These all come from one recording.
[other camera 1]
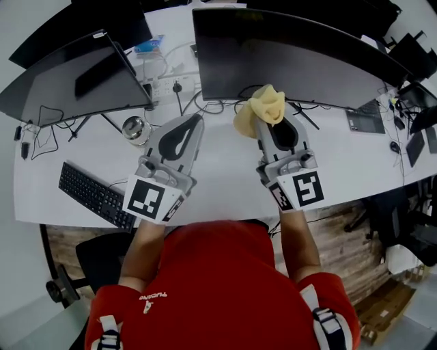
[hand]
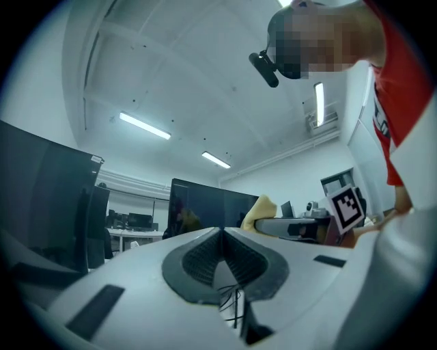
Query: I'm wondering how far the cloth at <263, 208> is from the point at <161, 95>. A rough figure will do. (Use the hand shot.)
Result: 2.8 meters.
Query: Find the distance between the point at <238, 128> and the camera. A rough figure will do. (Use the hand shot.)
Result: 2.9 meters.
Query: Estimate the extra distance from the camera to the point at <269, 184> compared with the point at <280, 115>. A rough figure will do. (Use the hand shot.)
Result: 1.0 meters.
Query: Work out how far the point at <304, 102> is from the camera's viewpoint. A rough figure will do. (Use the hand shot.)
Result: 2.0 meters.
